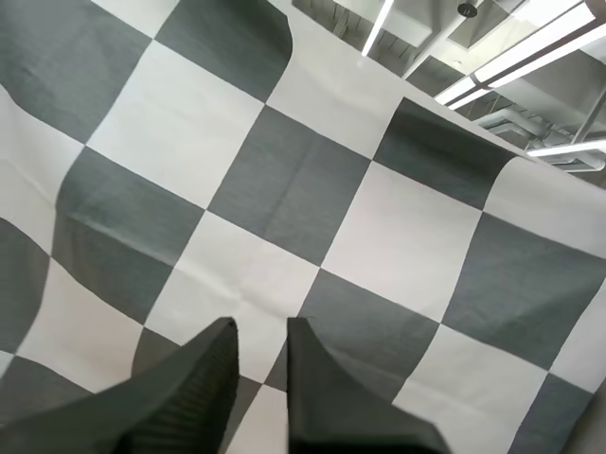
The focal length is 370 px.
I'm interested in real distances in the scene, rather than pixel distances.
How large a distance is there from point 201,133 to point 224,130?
0.091 ft

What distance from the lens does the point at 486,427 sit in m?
0.45

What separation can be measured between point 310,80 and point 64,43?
0.29 m

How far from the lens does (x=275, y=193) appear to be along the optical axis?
1.409 feet

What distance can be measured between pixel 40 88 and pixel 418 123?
0.44 m

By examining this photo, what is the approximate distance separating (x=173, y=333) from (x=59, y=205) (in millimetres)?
204

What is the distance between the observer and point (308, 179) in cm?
43.1

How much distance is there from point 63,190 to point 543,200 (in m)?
0.57

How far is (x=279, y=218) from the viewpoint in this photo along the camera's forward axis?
429mm

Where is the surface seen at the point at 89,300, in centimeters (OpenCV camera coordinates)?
(-26.6, 8.6, 44.8)

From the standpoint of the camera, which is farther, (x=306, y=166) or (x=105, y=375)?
(x=105, y=375)

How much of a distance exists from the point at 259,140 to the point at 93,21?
236mm

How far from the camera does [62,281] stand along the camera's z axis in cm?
45.3

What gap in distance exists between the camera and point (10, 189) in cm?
43.8

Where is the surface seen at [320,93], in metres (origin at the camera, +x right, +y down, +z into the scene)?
(0.018, -0.163, 0.433)

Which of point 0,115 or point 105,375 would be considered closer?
point 0,115

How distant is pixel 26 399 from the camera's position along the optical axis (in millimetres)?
486

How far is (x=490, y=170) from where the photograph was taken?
0.44m

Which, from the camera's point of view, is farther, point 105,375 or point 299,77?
point 105,375

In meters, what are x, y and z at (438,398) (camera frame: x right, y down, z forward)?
(0.164, 0.207, 0.449)

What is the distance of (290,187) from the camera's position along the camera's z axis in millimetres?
430
